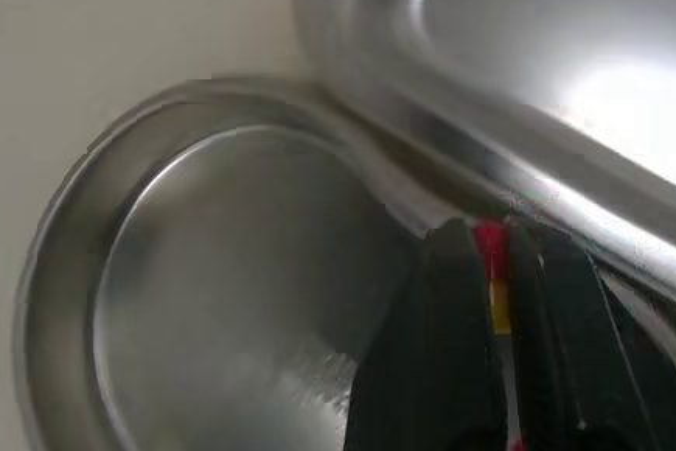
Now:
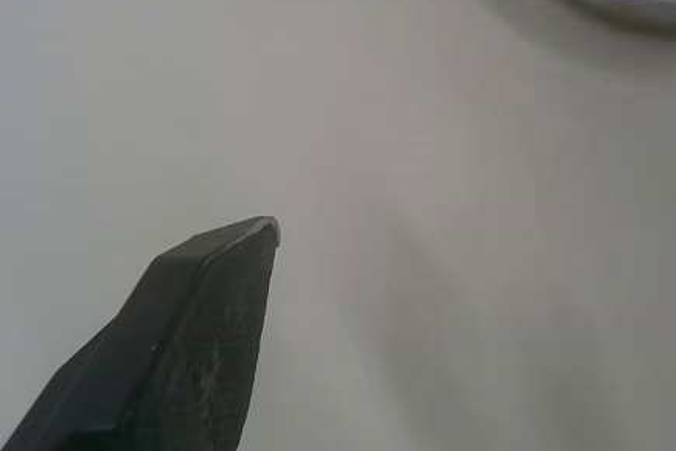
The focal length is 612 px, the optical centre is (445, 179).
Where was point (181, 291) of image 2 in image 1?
on the gripper
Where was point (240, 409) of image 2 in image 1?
on the gripper
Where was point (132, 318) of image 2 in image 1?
on the gripper
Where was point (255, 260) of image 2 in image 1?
on the gripper
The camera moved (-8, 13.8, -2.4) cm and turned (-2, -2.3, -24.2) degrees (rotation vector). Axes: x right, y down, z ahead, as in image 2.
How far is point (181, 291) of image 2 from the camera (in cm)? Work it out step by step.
Match in image 1: it moves with the camera, so can't triangulate
Depth by eye: about 6.8 cm
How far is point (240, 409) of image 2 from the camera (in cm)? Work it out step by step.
Match in image 1: it moves with the camera, so can't triangulate
Depth by eye: about 8.1 cm
